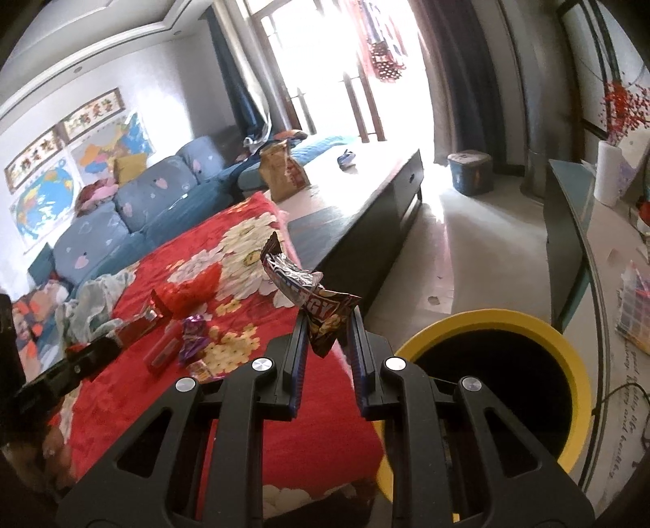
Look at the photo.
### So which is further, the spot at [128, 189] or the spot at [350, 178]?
Comparing the spot at [350, 178] and the spot at [128, 189], the more distant object is the spot at [128, 189].

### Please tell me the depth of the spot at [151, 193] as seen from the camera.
The spot at [151, 193] lies at roughly 2.14 m from the camera.

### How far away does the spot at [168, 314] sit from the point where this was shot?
In this image, the depth of the spot at [168, 314] is roughly 0.37 m.

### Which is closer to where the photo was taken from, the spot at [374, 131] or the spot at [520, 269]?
Comparing the spot at [374, 131] with the spot at [520, 269], the nearer to the camera is the spot at [520, 269].

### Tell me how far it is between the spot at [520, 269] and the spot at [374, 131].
The distance separating the spot at [520, 269] and the spot at [374, 131] is roughly 1.93 m.

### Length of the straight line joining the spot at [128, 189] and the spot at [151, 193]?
The spot at [128, 189] and the spot at [151, 193] are 0.30 m apart.

